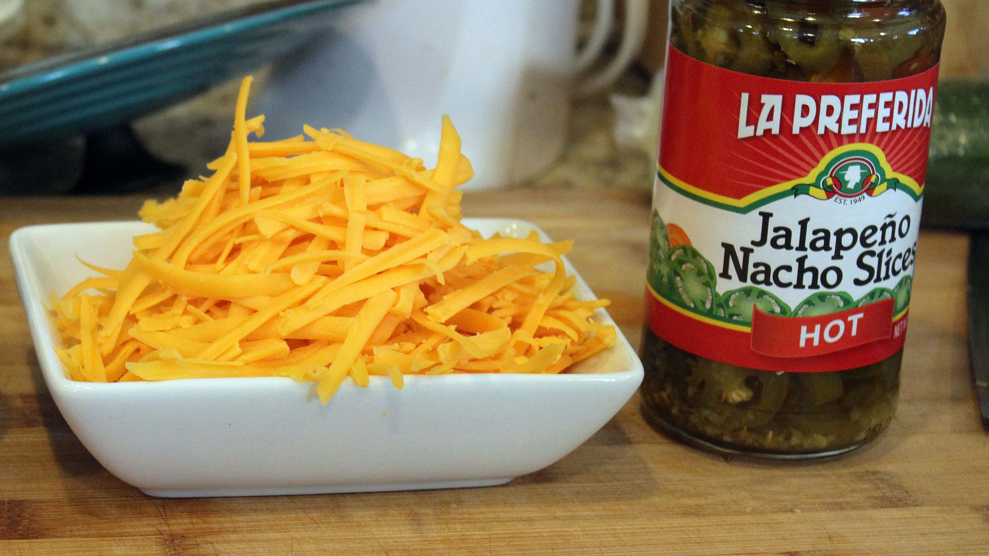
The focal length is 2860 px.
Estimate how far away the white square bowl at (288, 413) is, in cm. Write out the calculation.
Endpoints: (9, 242), (639, 386)
True size ~ 16.1 cm
Apparent size = sqrt((639 - 9)**2 + (386 - 242)**2) = 646 px
Distance from the camera = focal length * true size / apparent size = 2860 * 16.1 / 646 = 71.3 cm
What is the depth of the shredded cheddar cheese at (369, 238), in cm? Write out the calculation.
Endpoints: (58, 301), (614, 344)
True size ~ 14.2 cm
Apparent size = sqrt((614 - 58)**2 + (344 - 301)**2) = 558 px
Distance from the camera = focal length * true size / apparent size = 2860 * 14.2 / 558 = 72.8 cm
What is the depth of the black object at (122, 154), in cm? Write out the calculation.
Endpoints: (82, 172), (187, 169)
True size ~ 3.5 cm
Apparent size = sqrt((187 - 82)**2 + (172 - 169)**2) = 105 px
Distance from the camera = focal length * true size / apparent size = 2860 * 3.5 / 105 = 95.3 cm
